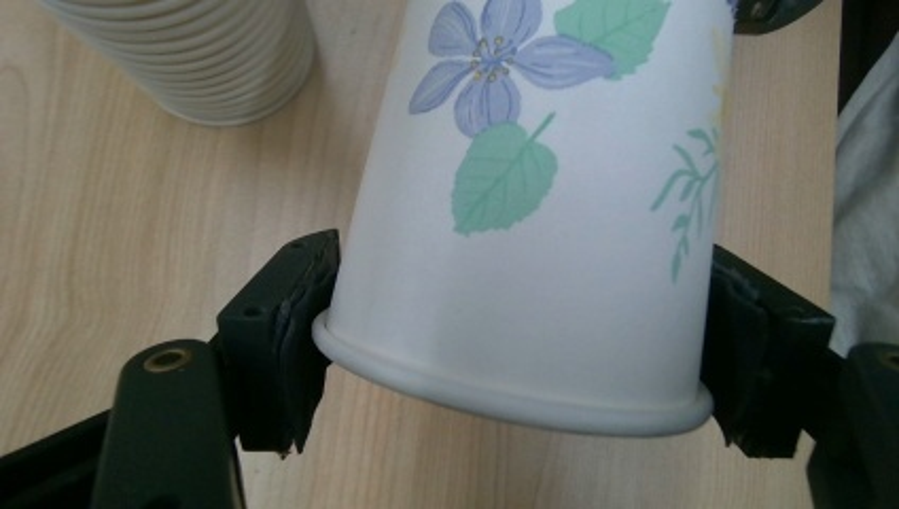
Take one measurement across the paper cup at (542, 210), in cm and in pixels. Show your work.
True size ≈ 5.4 cm
Opposite edges: (359, 201), (712, 219)
Size in the image = √((712 − 359)² + (219 − 201)²) = 353 px
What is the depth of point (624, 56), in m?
0.062
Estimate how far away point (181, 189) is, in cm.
17.9
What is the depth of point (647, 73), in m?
0.062
